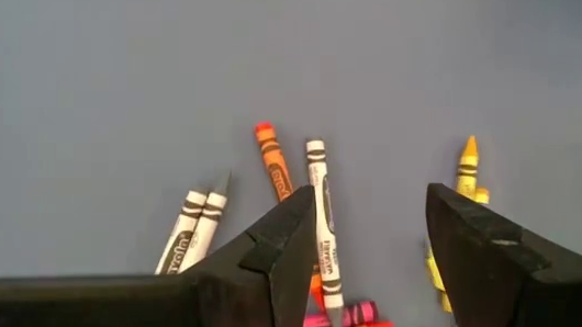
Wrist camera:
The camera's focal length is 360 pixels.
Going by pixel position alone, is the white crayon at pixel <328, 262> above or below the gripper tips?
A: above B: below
B
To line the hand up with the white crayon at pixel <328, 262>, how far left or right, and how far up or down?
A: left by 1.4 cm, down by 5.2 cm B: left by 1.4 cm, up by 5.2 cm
A
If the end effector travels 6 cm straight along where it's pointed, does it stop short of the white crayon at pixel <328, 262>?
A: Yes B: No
B
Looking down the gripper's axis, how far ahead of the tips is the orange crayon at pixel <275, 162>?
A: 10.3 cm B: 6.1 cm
B
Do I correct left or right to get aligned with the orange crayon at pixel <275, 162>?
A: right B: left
B
